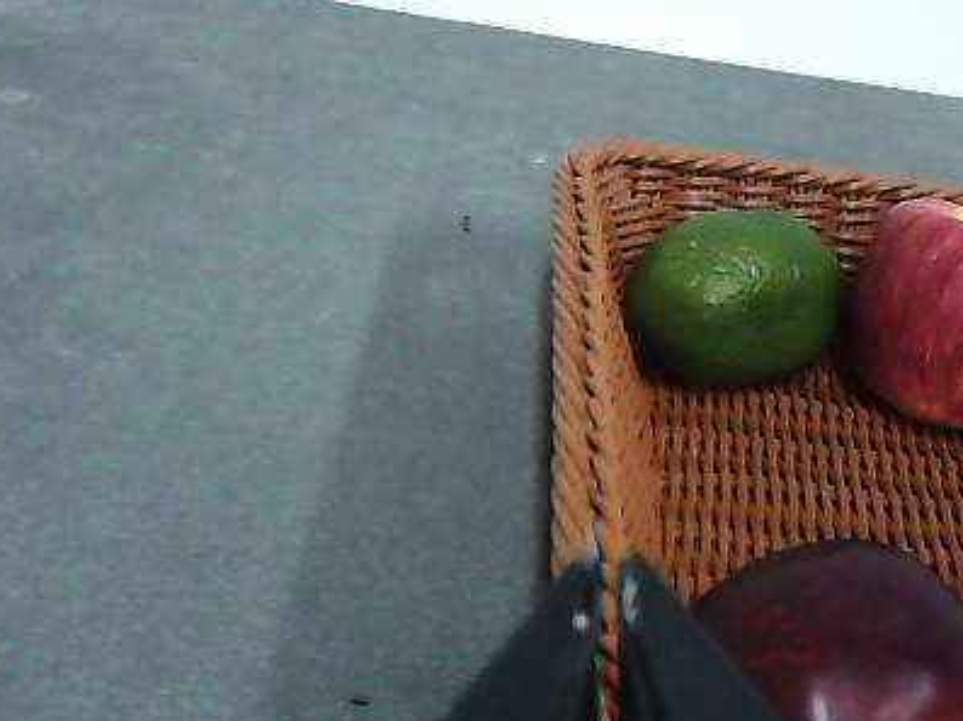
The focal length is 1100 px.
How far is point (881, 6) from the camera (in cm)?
71.8
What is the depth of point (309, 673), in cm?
26.0
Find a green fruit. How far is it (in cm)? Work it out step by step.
Location: (736, 290)
Edges: (733, 209), (733, 384)
Apparent size = 384 − 209 = 175 px
Physical size ≈ 5.7 cm
Distance from the camera = focal length × physical size / apparent size = 1100 × 5.7 / 175 = 35.8 cm
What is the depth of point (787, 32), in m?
0.725
